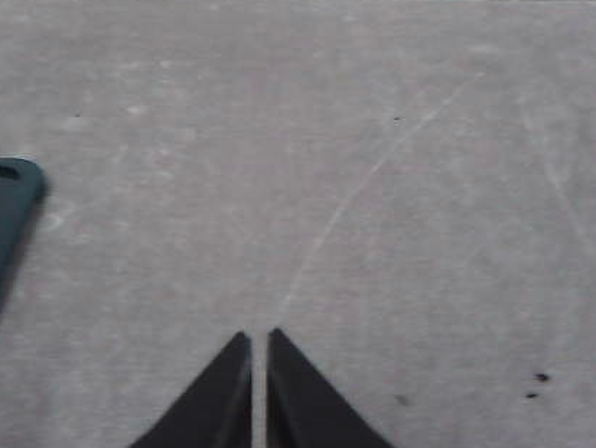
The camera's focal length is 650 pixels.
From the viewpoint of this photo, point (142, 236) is 33.5 cm away.
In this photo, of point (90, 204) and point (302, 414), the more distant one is point (90, 204).
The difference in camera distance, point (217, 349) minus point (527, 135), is -18.0 cm.
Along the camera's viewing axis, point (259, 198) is 37.1 cm out.
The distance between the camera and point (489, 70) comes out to 54.9 cm.
